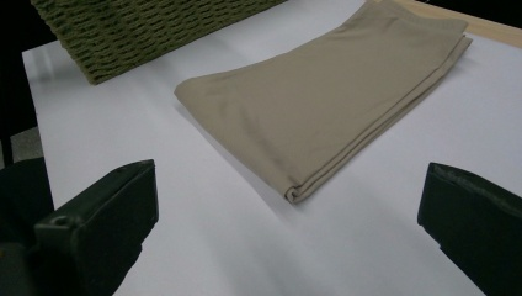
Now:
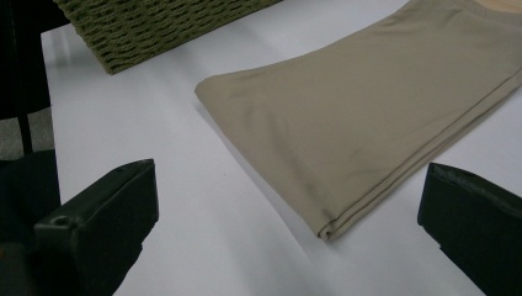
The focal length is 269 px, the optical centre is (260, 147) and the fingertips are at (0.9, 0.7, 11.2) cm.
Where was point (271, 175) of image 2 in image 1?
[244, 155]
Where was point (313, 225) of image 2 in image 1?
[280, 189]
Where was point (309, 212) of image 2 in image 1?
[277, 179]
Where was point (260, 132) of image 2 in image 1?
[233, 121]
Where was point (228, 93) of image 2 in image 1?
[204, 91]
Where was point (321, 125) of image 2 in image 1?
[287, 113]
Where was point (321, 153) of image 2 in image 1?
[287, 135]
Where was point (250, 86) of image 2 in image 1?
[224, 86]
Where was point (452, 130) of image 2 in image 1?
[394, 110]
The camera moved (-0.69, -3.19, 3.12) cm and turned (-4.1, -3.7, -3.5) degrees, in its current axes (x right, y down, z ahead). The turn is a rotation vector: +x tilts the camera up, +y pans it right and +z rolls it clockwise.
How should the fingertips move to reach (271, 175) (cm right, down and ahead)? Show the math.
Match in image 1: (244, 155)
Lens distortion: small
Corrected for the turn = (244, 155) rotated by (4.1, 3.7, 3.5) degrees = (262, 135)
Parallax in y = 135 - 175 = -40 px
Pixels from centre = 135 - 147 = -12 px
Depth = (focal length · move down - pixels from centre · move ahead) / parallax = (269 · (-3.19) - (-12) · 3.12) / (-40) = (-858.11 - (-37.44)) / (-40) = -820.67 / (-40) = 20.5 cm
Right of the camera = (x - centre x) · depth / focal length = (271 - 260) · 20.5 / 269 = 0.8 cm
Down from the camera = (y - centre y) · depth / focal length = (175 - 147) · 20.5 / 269 = 2.1 cm
Offset = (right, down, depth) - fingertips = (0.8, 2.1, 20.5) - (0.9, 0.7, 11.2) = (-0.1, 1.4, 9.3) cm
Between the fingers? no
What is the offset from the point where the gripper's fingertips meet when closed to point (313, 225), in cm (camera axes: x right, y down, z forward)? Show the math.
Match in image 1: (280, 189)
Lens distortion: small
Corrected for the turn = (280, 189) rotated by (4.1, 3.7, 3.5) degrees = (295, 171)
Parallax in y = 171 - 225 = -54 px
Pixels from centre = 171 - 147 = 24 px
Depth = (focal length · move down - pixels from centre · move ahead) / parallax = (269 · (-3.19) - 24 · 3.12) / (-54) = (-858.11 - 74.88) / (-54) = -932.99 / (-54) = 17.3 cm
Right of the camera = (x - centre x) · depth / focal length = (313 - 260) · 17.3 / 269 = 3.4 cm
Down from the camera = (y - centre y) · depth / focal length = (225 - 147) · 17.3 / 269 = 5.0 cm
Offset = (right, down, depth) - fingertips = (3.4, 5.0, 17.3) - (0.9, 0.7, 11.2) = (2.5, 4.3, 6.1) cm
Between the fingers? no
